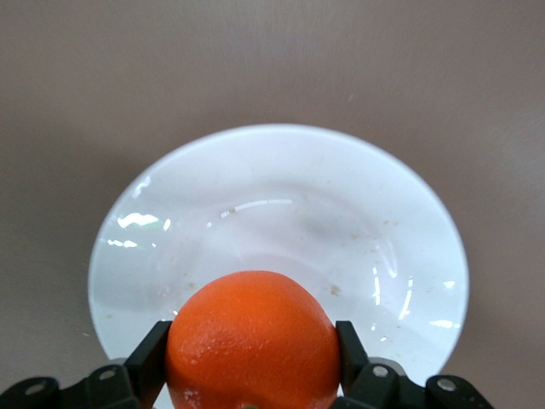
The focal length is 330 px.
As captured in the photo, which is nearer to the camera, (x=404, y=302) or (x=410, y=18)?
(x=410, y=18)

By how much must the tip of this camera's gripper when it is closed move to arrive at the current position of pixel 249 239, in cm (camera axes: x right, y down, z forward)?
(-0.6, -4.3, 4.6)

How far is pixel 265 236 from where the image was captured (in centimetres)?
21.0

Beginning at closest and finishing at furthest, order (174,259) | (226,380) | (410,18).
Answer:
1. (226,380)
2. (410,18)
3. (174,259)

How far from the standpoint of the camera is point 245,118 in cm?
19.6

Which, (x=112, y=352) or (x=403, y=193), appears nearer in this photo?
(x=403, y=193)

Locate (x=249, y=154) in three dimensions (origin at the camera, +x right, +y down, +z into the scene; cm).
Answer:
(-1.4, -3.0, 18.4)

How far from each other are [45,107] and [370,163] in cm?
19.3

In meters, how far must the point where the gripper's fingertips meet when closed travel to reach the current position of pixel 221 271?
0.061

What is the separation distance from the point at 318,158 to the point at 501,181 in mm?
121

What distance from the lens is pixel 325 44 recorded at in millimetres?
183

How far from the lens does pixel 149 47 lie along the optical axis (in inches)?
7.20

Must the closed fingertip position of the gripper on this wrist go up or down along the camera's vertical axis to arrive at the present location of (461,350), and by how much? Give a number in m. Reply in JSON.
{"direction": "down", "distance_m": 0.047}

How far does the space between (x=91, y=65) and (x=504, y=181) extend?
0.259 metres

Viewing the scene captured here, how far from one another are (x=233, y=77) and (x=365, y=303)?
0.166 meters

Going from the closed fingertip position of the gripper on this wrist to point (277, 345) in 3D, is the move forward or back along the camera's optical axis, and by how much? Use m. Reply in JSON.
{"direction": "back", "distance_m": 0.041}

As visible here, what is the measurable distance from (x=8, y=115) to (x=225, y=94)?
13.0cm

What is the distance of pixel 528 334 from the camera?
24.5 cm

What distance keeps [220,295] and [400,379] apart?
0.074m

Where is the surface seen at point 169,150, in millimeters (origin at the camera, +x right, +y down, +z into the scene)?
(-65, -35, 202)

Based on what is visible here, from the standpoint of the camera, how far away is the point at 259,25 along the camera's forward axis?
180 millimetres

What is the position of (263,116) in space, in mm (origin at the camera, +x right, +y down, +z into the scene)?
(-7, -54, 196)

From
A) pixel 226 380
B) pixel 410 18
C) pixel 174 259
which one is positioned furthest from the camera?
pixel 174 259

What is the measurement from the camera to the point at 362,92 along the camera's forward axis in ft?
0.625

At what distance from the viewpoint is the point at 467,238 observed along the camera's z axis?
0.221 m

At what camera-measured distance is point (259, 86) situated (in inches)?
7.48
